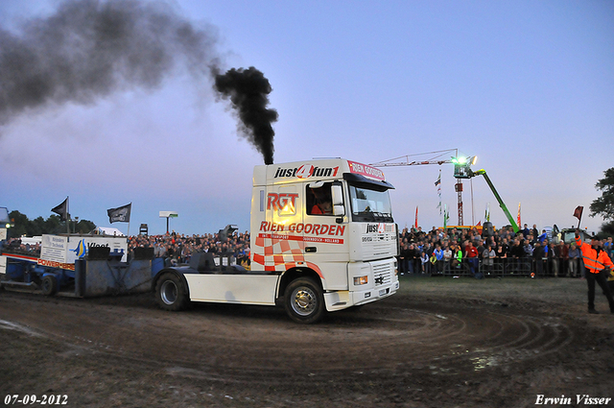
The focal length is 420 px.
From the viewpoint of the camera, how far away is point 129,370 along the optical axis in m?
5.72

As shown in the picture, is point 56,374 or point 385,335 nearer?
point 56,374

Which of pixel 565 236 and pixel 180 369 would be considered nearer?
pixel 180 369

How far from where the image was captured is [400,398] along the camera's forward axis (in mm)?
4559

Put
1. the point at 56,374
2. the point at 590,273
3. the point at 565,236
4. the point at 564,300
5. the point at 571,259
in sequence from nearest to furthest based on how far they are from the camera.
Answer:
the point at 56,374 < the point at 590,273 < the point at 564,300 < the point at 571,259 < the point at 565,236

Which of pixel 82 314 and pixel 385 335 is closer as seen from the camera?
pixel 385 335

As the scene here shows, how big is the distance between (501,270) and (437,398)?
1519 centimetres

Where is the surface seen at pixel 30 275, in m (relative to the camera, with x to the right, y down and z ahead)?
(-9.18, 2.35, 14.01)

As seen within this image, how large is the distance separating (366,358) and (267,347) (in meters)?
1.74

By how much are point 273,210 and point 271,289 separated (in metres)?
1.70

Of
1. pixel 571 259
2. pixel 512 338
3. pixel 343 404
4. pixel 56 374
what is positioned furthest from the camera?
pixel 571 259

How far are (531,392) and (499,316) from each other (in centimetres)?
508

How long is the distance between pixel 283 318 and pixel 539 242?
13.4 metres

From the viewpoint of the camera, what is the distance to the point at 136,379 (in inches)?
209

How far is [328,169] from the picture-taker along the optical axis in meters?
8.81

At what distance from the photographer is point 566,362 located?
5.80 metres

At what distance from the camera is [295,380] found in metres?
5.27

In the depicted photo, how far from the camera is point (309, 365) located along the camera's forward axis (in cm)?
591

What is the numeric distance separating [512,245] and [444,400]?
1573 cm

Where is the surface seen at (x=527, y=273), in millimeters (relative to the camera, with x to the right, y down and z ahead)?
(9315, 2922, 17875)

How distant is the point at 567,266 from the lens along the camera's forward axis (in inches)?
693

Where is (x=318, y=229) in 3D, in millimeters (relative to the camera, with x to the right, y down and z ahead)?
(228, 535, 8719)

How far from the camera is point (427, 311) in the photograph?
10.2 m
